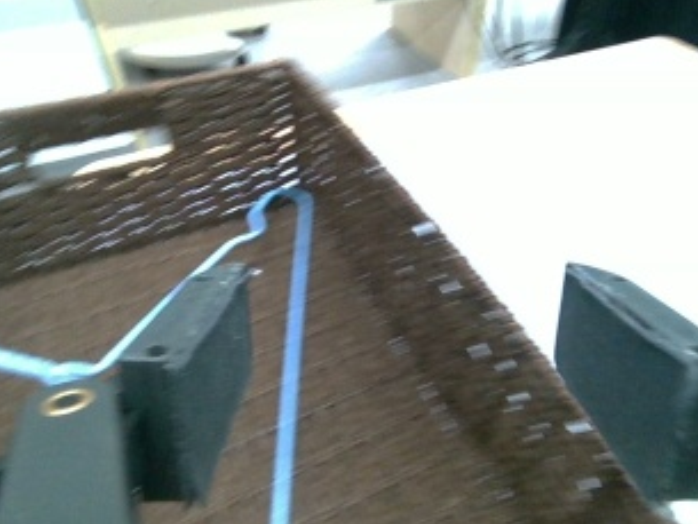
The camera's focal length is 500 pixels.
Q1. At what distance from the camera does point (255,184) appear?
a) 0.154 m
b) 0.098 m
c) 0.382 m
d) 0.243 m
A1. c) 0.382 m

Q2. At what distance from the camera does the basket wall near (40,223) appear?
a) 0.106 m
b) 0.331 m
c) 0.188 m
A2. b) 0.331 m

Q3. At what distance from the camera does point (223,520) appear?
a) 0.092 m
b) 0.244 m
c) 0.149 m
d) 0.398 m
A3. b) 0.244 m

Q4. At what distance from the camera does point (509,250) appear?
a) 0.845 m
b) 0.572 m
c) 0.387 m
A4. c) 0.387 m

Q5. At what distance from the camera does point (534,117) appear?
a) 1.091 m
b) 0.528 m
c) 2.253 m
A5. b) 0.528 m

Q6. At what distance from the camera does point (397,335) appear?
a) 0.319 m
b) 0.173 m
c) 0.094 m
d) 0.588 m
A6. a) 0.319 m

